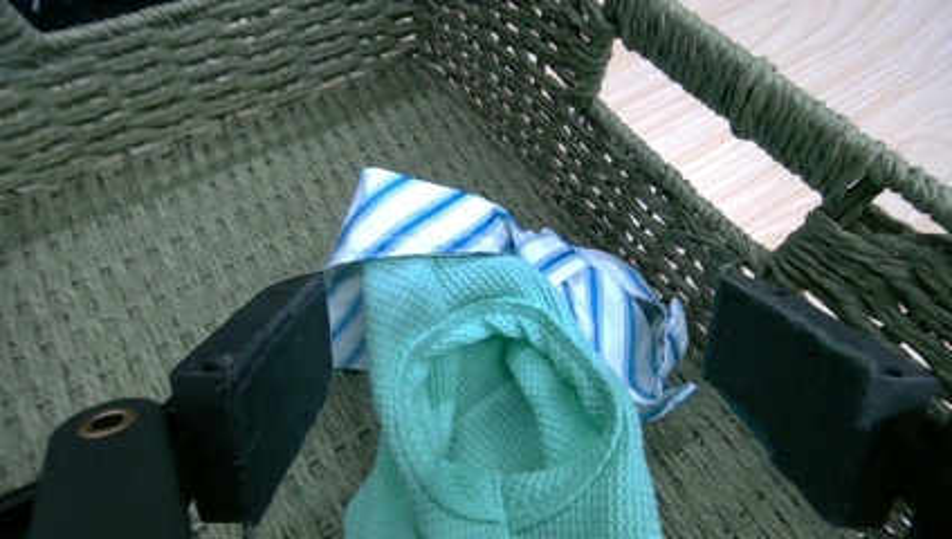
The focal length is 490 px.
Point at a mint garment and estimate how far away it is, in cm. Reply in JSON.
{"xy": [510, 454], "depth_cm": 16.5}
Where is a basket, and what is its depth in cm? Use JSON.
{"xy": [200, 113], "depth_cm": 25.6}
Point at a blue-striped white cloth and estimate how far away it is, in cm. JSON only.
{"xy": [414, 218], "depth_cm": 15.3}
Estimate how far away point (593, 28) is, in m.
0.157
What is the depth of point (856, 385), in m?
0.064
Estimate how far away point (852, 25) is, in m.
0.332
